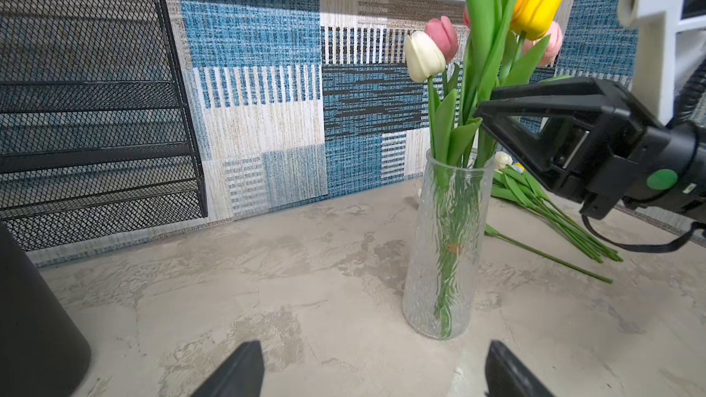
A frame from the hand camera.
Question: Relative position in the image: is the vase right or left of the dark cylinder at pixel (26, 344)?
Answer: Right.

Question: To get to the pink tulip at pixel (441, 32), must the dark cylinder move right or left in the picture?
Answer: Right.

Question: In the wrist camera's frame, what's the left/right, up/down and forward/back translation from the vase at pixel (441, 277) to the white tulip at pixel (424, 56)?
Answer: 27 mm to the left; 200 mm up; 45 mm back.

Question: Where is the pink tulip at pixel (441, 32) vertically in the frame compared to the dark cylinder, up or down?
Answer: Up.

